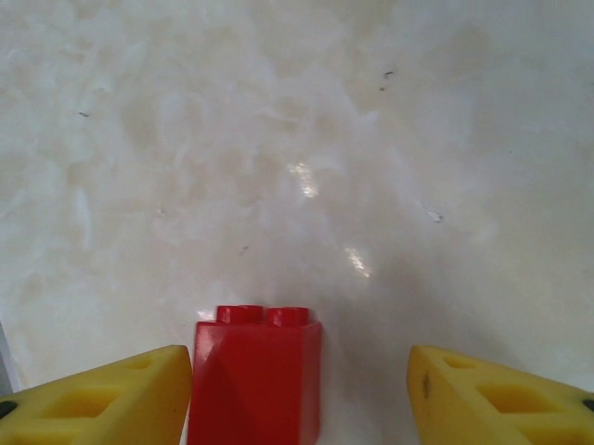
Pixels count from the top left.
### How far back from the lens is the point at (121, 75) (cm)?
Somewhere near 17.1 cm.

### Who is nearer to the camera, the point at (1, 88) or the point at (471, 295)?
Should be the point at (471, 295).

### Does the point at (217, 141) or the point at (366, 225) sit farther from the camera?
Farther: the point at (217, 141)

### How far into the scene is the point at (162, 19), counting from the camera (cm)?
17.2 cm.

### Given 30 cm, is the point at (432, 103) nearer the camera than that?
yes

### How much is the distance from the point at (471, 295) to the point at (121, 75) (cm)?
Around 17.7 cm, point to point.

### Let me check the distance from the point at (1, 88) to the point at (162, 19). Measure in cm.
They're about 9.5 cm apart.

